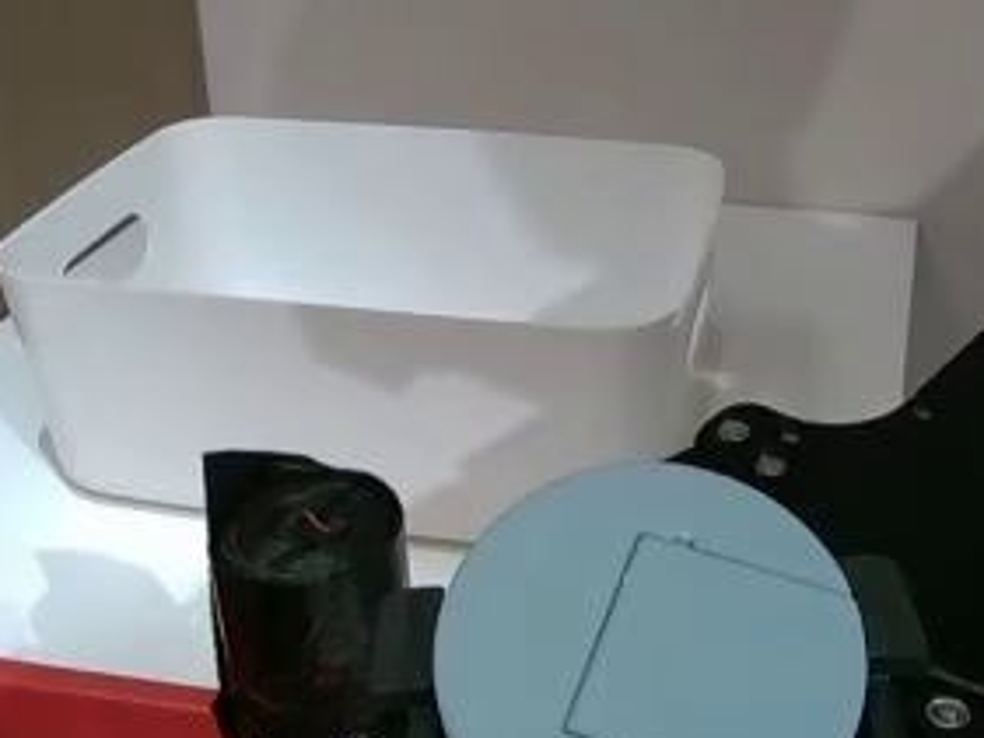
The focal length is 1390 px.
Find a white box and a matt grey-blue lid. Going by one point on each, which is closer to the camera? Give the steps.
White box: at (337, 327), depth ≈ 53.8 cm
Matt grey-blue lid: at (646, 648), depth ≈ 16.3 cm
Comparison: 16.3 < 53.8
Answer: matt grey-blue lid
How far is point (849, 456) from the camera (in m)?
0.239
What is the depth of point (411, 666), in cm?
16.7
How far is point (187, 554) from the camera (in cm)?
57.9
